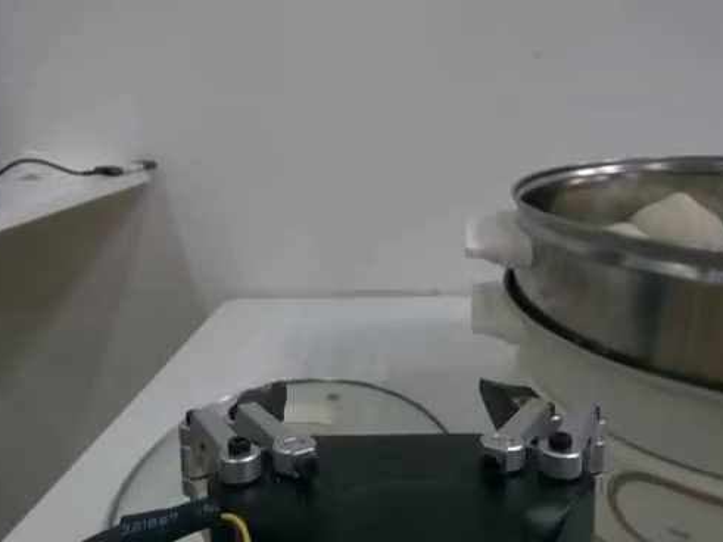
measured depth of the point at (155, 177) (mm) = 736
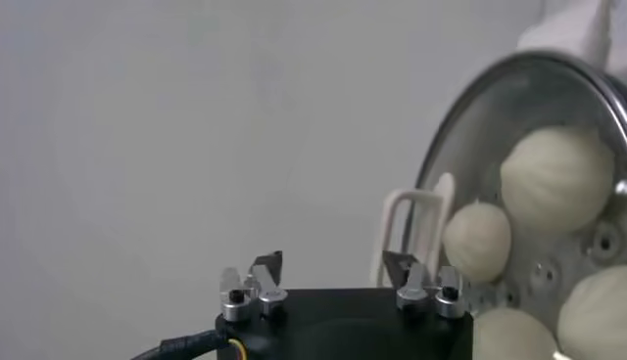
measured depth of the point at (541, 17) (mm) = 548
